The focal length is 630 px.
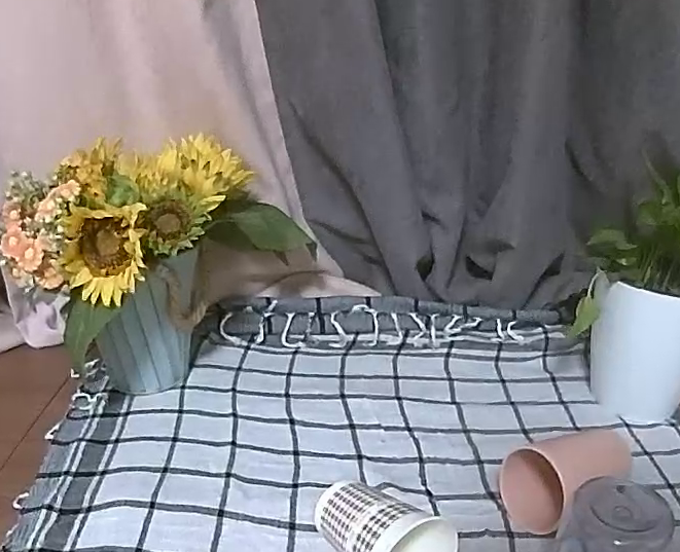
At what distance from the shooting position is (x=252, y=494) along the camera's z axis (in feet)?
1.684

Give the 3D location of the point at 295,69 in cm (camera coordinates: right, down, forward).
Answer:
(-5.2, -25.0, 73.1)

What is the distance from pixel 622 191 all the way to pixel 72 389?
0.713 m

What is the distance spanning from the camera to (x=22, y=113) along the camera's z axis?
2.222 feet

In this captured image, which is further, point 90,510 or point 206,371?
point 206,371

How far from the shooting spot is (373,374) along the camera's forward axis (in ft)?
2.391

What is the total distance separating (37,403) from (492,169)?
1.962 ft

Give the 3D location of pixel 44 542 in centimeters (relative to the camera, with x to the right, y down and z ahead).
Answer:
(-24.7, 20.9, 44.6)

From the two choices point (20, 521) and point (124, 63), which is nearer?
point (20, 521)

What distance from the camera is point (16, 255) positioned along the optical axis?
533 millimetres

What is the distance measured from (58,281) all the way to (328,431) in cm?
30.2

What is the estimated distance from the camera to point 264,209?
0.730 m

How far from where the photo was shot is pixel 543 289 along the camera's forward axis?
800 millimetres

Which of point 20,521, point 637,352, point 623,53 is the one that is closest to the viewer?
point 20,521

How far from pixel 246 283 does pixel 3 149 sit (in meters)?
0.359

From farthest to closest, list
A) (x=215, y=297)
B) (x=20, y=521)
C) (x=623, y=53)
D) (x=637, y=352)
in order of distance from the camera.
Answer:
(x=215, y=297)
(x=623, y=53)
(x=637, y=352)
(x=20, y=521)

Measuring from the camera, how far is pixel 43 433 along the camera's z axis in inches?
24.10

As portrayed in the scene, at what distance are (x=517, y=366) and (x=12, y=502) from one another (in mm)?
587

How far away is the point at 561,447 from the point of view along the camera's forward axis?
0.471 m

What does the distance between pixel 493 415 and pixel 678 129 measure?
1.294 feet

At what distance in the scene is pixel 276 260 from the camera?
0.812 meters

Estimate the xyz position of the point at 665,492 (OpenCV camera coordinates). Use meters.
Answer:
(0.307, 0.190, 0.509)
